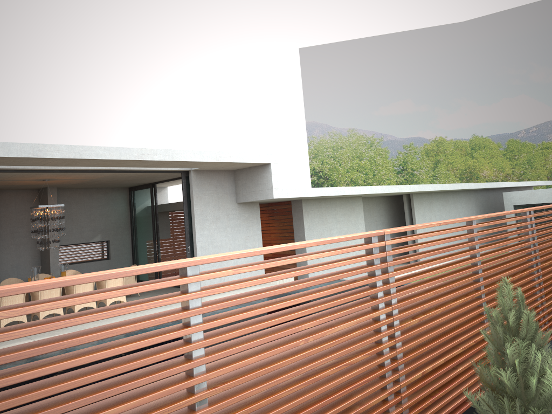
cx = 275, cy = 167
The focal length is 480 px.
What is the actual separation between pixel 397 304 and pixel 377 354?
418 millimetres

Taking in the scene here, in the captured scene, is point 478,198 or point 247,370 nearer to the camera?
point 247,370

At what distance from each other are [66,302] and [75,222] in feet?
45.8

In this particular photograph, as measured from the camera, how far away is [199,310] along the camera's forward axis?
99.3 inches

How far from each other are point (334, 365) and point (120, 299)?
9.25 meters

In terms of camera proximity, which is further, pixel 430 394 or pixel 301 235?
pixel 301 235

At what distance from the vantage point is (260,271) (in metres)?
13.6

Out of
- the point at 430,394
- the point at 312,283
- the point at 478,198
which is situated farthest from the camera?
the point at 478,198

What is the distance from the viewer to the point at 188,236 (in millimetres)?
12291

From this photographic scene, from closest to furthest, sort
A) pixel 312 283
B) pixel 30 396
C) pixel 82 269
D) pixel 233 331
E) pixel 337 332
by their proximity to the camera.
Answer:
pixel 30 396, pixel 233 331, pixel 312 283, pixel 337 332, pixel 82 269

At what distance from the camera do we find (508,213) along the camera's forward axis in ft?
19.0

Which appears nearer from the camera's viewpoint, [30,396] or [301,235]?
[30,396]

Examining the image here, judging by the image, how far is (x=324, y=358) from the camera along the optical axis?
10.4 ft

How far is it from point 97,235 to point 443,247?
1303 cm

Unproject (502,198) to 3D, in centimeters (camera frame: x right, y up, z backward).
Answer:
(1298, -178, -2728)

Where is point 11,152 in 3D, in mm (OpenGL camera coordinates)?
(-4464, 239, -8027)

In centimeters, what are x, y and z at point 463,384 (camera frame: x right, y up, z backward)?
(178, -206, -451)

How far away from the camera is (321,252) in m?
3.37

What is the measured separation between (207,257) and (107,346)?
65 centimetres

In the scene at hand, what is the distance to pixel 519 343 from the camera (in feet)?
11.1

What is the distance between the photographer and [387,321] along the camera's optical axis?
3.72 m

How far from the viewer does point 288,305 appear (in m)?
2.98

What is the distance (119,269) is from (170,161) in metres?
8.14
